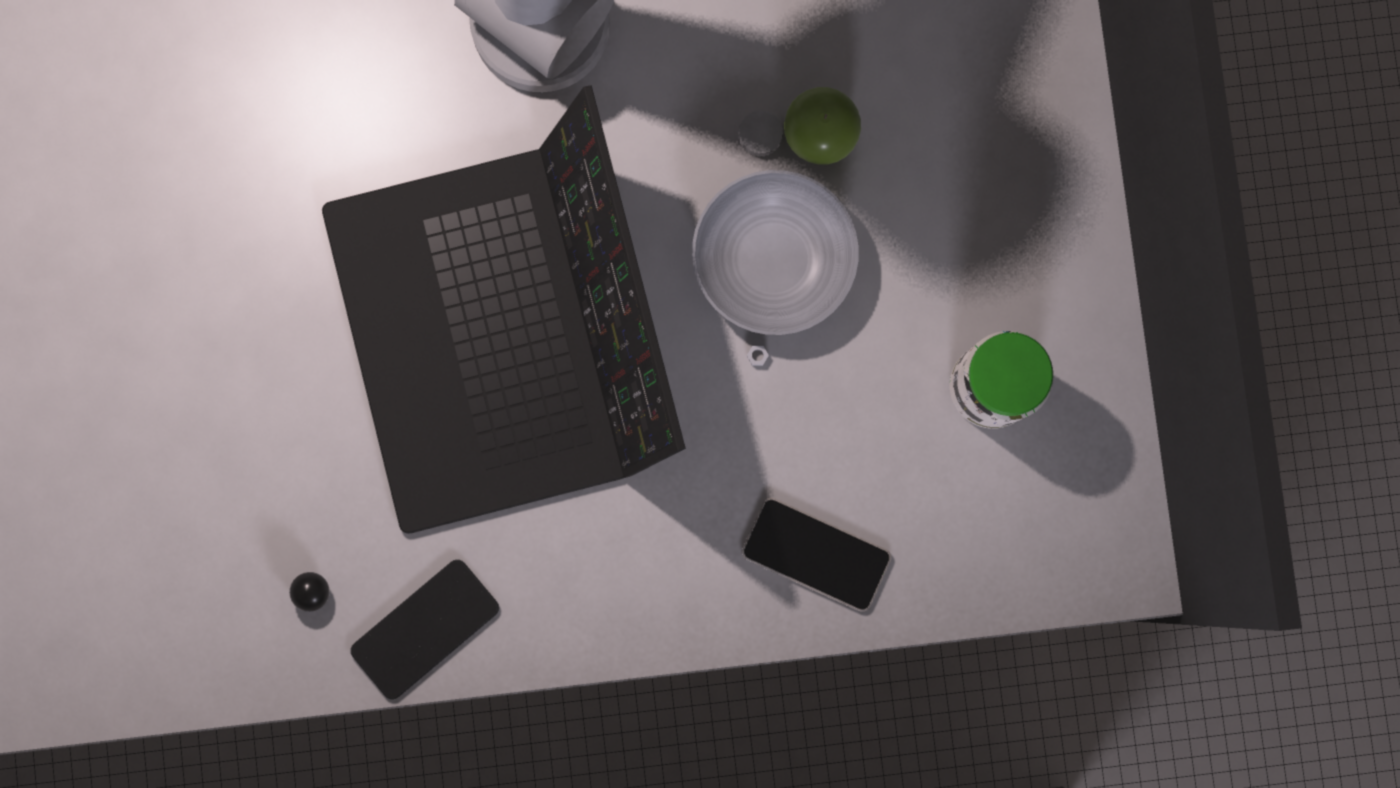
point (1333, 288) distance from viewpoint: 3.09 m
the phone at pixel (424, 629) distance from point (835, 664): 1.06 m
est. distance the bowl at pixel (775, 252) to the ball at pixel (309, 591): 0.58 m
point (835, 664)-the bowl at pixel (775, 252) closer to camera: the bowl at pixel (775, 252)
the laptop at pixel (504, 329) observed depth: 2.11 m
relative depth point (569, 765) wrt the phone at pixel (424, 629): 0.92 m
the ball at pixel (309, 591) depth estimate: 2.05 m
